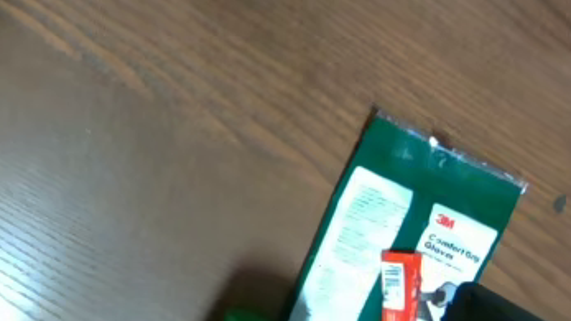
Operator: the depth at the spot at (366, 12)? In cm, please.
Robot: 42.0 cm.
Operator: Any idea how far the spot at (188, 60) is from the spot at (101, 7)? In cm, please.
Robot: 7.3 cm.
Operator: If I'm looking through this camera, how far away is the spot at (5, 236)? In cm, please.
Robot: 35.3 cm.
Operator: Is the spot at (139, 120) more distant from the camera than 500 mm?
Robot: No.
